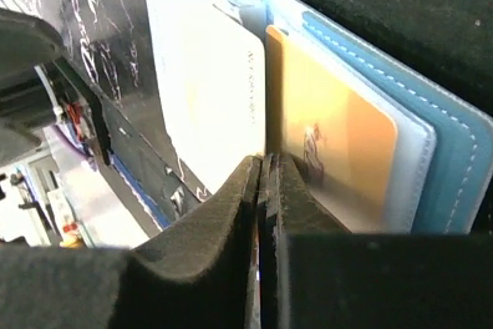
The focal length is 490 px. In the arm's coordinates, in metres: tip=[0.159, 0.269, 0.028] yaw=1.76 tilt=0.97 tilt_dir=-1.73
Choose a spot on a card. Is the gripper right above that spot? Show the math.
Card: pixel (340, 138)
Going straight down, the gripper lands at: (302, 143)
Offset right in the picture ~ 0.030 m
Offset up in the picture ~ 0.027 m
Picture right, in the arm's axes = (cos(yaw), sin(yaw)) = (cos(1.76), sin(1.76)) = (-0.188, 0.982)
Picture up, in the arm's axes = (-sin(yaw), cos(yaw)) = (-0.982, -0.188)
Move = offset right * picture right + offset up * picture up = 0.030 * (-0.188, 0.982) + 0.027 * (-0.982, -0.188) = (-0.032, 0.024) m
New position = tip + move = (0.159, 0.269) + (-0.032, 0.024) = (0.127, 0.293) m
Length of the move = sqrt((-0.032)**2 + 0.024**2) = 0.040 m
Lined up (within 0.02 m)? 0.040 >= 0.02, so no
